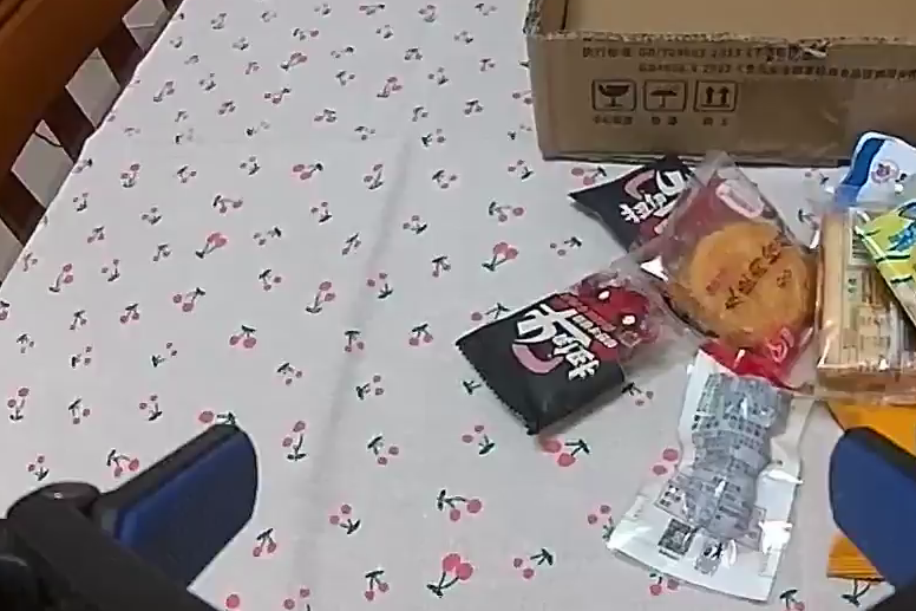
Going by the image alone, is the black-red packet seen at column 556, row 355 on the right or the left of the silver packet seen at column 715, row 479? left
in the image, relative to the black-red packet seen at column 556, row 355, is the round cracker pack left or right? right
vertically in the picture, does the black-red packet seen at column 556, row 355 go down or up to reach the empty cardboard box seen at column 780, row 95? up
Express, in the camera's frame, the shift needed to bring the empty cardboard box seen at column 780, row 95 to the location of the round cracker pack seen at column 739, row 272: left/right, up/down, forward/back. left: 1.3 inches / down: 3.2 inches / back: 1.9 inches
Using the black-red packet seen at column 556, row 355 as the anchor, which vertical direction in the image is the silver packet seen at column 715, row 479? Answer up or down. down
